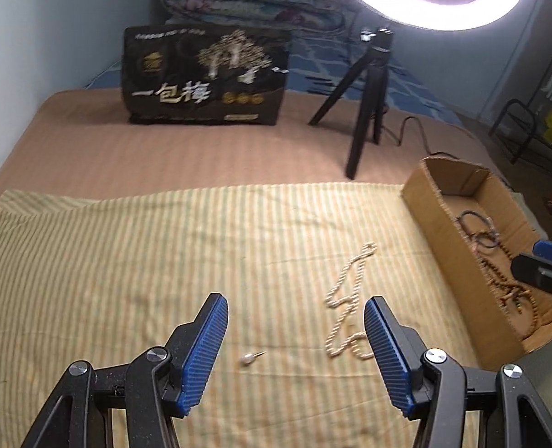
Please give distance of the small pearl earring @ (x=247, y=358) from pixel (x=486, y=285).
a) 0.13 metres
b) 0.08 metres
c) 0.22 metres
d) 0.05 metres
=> c
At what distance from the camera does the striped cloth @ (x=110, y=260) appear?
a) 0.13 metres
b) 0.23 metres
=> b
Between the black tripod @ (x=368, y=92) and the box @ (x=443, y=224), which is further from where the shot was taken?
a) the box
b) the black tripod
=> b
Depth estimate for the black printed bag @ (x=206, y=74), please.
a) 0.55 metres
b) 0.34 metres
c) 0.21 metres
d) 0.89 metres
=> b
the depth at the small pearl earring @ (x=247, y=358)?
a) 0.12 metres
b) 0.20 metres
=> b
